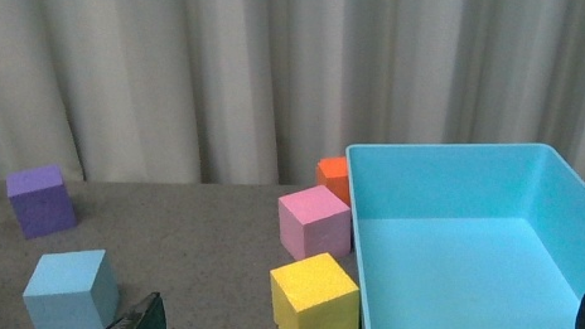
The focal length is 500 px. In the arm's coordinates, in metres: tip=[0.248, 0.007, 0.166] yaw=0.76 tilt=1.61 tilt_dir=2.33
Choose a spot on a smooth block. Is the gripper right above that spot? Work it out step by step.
Smooth block: pixel (69, 295)
Where the gripper would land: below the picture
Offset right in the picture ≈ -0.230 m
Offset up in the picture ≈ 0.262 m
Picture right, in the arm's axes = (cos(yaw), sin(yaw)) = (cos(0.76), sin(0.76)) = (0.725, 0.689)
Picture up, in the arm's axes = (-sin(yaw), cos(yaw)) = (-0.689, 0.725)
Move = offset right × picture right + offset up × picture up = -0.230 × (0.725, 0.689) + 0.262 × (-0.689, 0.725) = (-0.347, 0.031) m
Goal = tip + move = (0.248, 0.007) + (-0.347, 0.031) = (-0.099, 0.038) m
Distance to move = √((-0.347)² + 0.031²) = 0.348 m
Lined up (within 0.02 m)? 0.348 ≥ 0.02, so no
